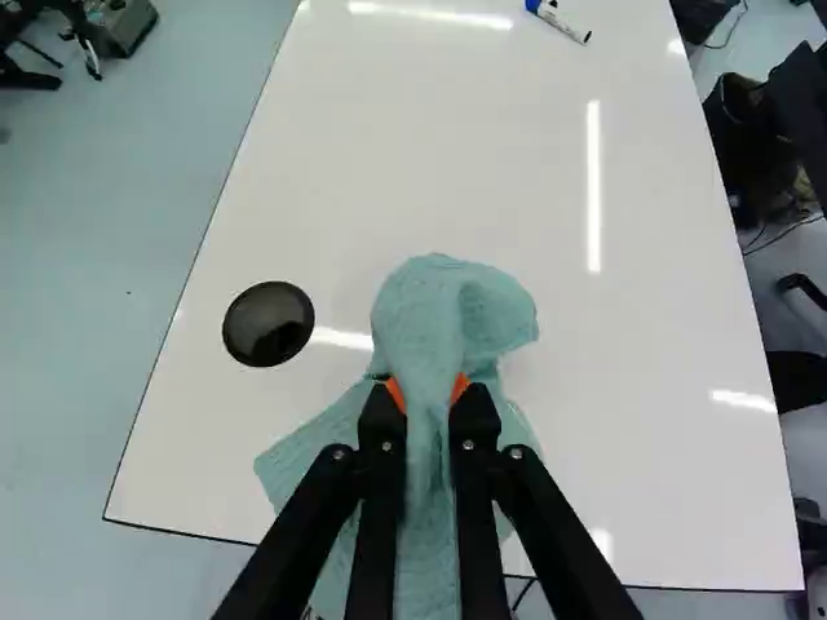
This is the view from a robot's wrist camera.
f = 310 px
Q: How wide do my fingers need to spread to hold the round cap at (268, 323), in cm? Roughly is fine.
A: 9 cm
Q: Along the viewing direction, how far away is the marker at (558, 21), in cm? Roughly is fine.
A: 45 cm
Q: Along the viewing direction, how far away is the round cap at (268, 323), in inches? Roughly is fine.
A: 12 in
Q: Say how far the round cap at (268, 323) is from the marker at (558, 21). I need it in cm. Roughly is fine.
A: 59 cm
